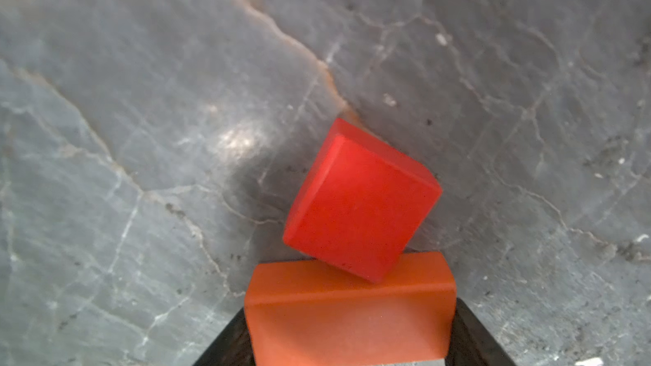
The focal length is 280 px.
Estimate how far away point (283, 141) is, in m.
0.076
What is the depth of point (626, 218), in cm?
9.4
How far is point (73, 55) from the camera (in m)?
0.065
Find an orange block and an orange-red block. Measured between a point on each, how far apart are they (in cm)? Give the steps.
Orange block: at (324, 321), depth ≈ 8.0 cm
Orange-red block: at (368, 195), depth ≈ 6.7 cm
Gap across the image ≈ 3.7 cm
Depth gap = 8.0 - 6.7 = 1.3 cm
Straight-line distance = √(gap across the image² + depth gap²) = √(3.7² + 1.3²) = 3.9 cm
